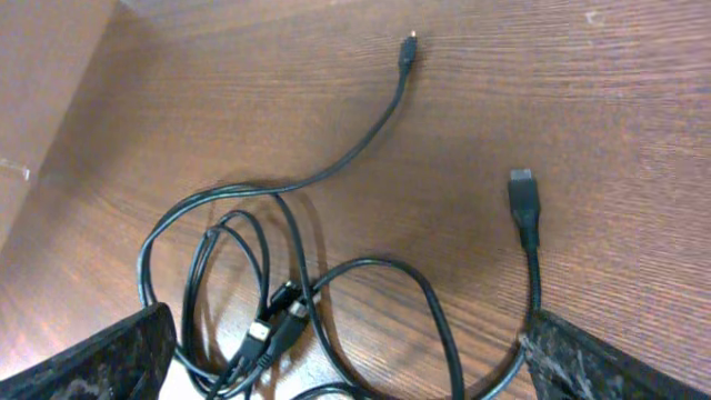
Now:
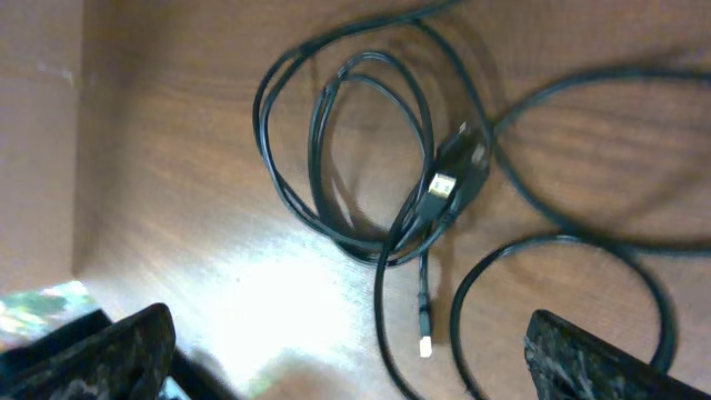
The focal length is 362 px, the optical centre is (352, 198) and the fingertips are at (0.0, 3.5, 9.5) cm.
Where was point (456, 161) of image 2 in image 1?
[276, 312]
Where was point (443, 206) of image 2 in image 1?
[261, 349]
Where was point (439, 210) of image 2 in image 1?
[257, 352]
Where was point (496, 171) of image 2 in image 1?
[310, 323]
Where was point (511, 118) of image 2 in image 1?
[326, 282]
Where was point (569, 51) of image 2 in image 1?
[365, 238]
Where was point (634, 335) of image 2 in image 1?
out of view
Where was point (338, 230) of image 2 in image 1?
[190, 361]
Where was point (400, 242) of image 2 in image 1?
[231, 377]
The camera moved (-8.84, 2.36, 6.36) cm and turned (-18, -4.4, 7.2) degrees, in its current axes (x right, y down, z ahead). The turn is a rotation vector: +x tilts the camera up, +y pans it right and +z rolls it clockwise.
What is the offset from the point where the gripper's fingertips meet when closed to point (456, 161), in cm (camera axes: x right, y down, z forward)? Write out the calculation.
Same point in image 1: (276, 312)
Lens distortion: small
Without the rotation = (276, 312) rotated by (18, 4.4, -7.2) degrees = (315, 201)
Parallax in x = 315 - 456 = -141 px
Pixels from centre = 315 - 352 = -37 px
Depth = (focal length * move right - pixels from centre * move ahead) / parallax = (362 * (-8.84) - (-37) * 6.36) / (-141) = (-3200.08 - (-235.32)) / (-141) = -2964.76 / (-141) = 21.0 cm
Right of the camera = (x - centre x) * depth / focal length = (456 - 352) * 21.0 / 362 = 6.0 cm
Down from the camera = (y - centre y) * depth / focal length = (161 - 198) * 21.0 / 362 = -2.1 cm
From the fingertips = (right, down, depth) - fingertips = (6.0, -2.1, 21.0) - (0.0, 3.5, 9.5) = (6.0, -5.6, 11.5) cm
Between the fingers? no
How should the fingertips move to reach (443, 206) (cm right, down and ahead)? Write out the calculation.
Same point in image 1: (261, 349)
Lens distortion: small
Without the rotation = (261, 349) rotated by (18, 4.4, -7.2) degrees = (307, 234)
Parallax in x = 307 - 443 = -136 px
Pixels from centre = 307 - 352 = -45 px
Depth = (focal length * move right - pixels from centre * move ahead) / parallax = (362 * (-8.84) - (-45) * 6.36) / (-136) = (-3200.08 - (-286.2)) / (-136) = -2913.88 / (-136) = 21.4 cm
Right of the camera = (x - centre x) * depth / focal length = (443 - 352) * 21.4 / 362 = 5.4 cm
Down from the camera = (y - centre y) * depth / focal length = (206 - 198) * 21.4 / 362 = 0.5 cm
From the fingertips = (right, down, depth) - fingertips = (5.4, 0.5, 21.4) - (0.0, 3.5, 9.5) = (5.4, -3.0, 11.9) cm
Between the fingers? no
